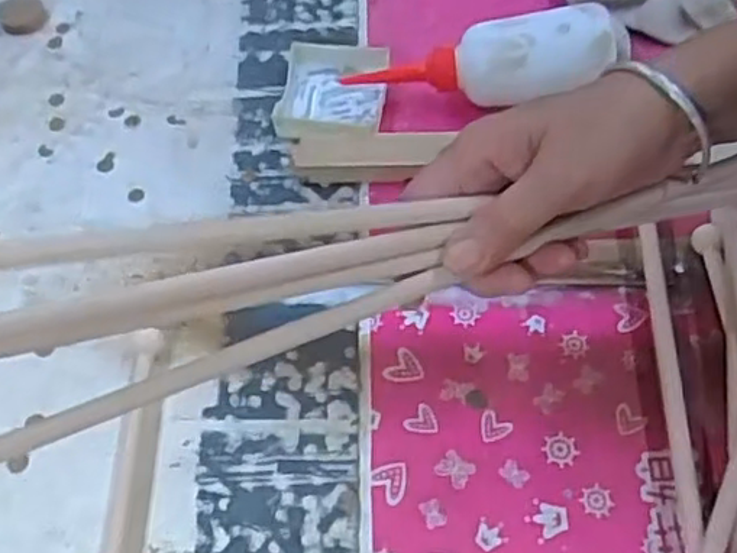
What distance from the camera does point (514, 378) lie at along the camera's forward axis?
463mm

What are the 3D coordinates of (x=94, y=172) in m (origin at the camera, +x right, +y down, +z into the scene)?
(-0.182, -0.069, 0.554)

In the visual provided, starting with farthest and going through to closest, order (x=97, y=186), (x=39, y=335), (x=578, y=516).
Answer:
(x=97, y=186) > (x=578, y=516) > (x=39, y=335)

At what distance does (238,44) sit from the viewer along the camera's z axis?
61.3cm

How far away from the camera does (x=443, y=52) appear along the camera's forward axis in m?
0.552

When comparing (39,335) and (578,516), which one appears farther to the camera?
(578,516)

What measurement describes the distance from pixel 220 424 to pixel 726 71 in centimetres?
30.8

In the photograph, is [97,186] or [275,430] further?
[97,186]

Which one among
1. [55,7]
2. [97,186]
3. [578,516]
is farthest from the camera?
[55,7]

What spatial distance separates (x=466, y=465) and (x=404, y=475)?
3.3 centimetres

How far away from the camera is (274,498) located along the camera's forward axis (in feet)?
1.420

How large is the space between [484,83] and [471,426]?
226 mm

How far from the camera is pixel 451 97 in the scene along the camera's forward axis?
557 millimetres

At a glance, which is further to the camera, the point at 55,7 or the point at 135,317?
the point at 55,7

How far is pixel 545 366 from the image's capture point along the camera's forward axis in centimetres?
46.4

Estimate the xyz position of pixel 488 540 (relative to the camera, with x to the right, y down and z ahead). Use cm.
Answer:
(6.1, 13.3, 41.4)

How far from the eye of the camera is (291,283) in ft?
1.116

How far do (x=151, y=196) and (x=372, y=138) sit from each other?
151 millimetres

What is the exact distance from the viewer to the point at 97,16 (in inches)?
24.87

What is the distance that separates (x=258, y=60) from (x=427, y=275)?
0.310m

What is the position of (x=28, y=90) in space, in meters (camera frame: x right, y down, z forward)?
(-0.244, -0.134, 0.600)

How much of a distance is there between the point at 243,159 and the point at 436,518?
0.885ft

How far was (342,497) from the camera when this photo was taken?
1.414 ft
